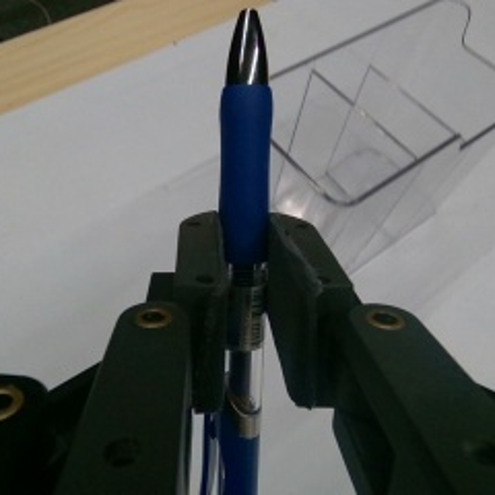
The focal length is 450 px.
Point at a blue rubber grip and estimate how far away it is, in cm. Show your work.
Pixel: (246, 97)
Opposite edges: (243, 263), (247, 85)
Span in pixels = sqrt((247 - 243)^2 + (263 - 85)^2) = 178 px
Actual span: about 3.7 cm
Depth = focal length * actual span / span in pixels = 450 * 3.7 / 178 = 9.4 cm
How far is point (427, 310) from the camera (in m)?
0.232
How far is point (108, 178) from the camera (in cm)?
26.8
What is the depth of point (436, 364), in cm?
6.2
